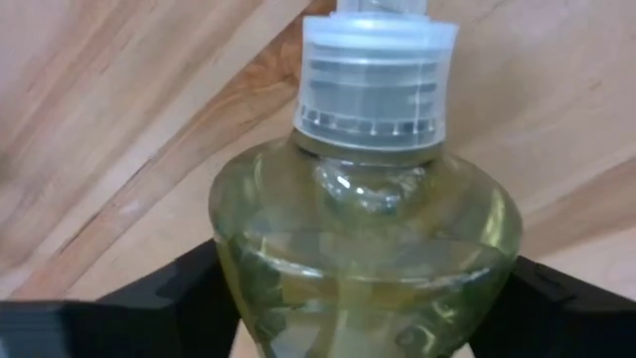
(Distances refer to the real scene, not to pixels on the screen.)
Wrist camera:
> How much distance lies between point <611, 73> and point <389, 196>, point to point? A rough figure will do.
3 inches.
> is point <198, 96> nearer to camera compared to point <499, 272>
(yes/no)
No.
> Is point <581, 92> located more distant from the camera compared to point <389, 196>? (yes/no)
Yes.
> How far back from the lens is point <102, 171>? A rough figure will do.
4 inches.
